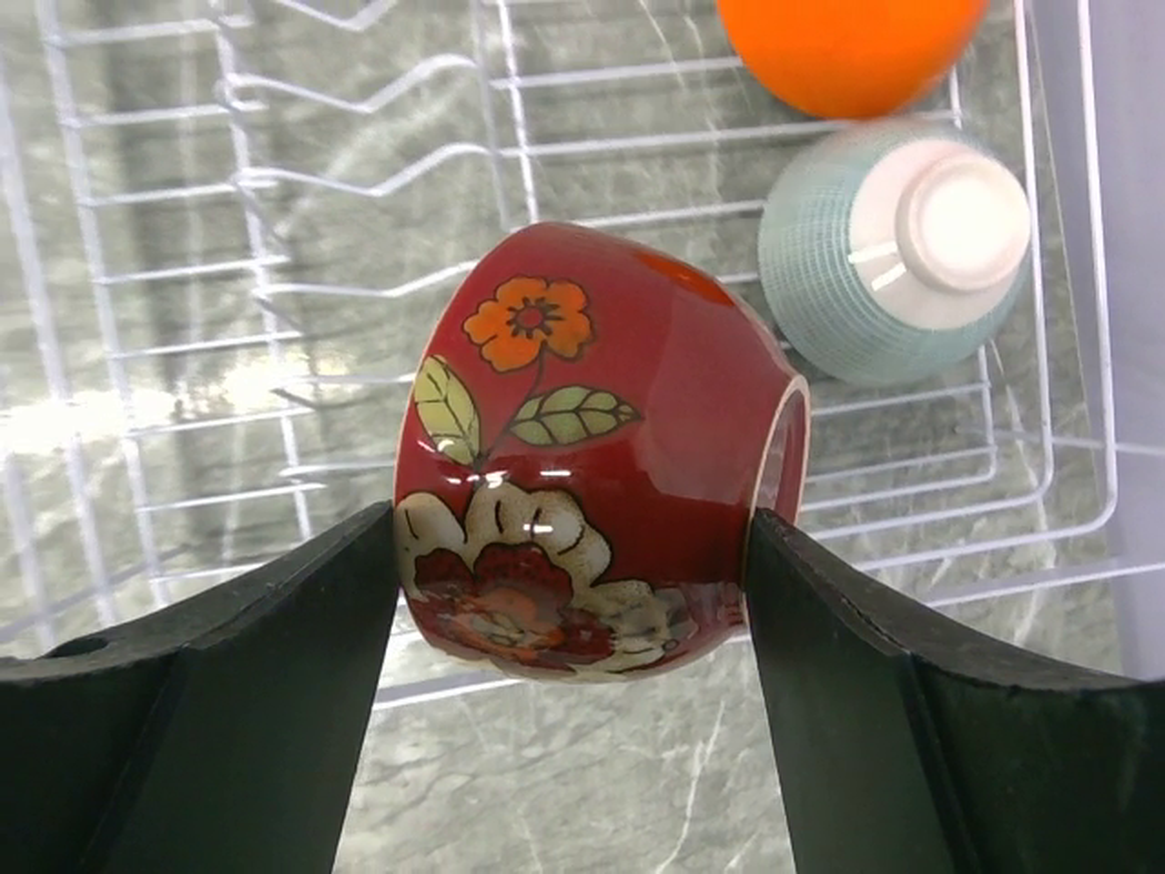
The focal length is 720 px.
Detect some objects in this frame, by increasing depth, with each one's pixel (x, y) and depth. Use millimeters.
1. light blue ceramic cup: [891, 252], 259 mm
2. orange cup: [825, 59], 273 mm
3. white wire dish rack: [275, 204], 300 mm

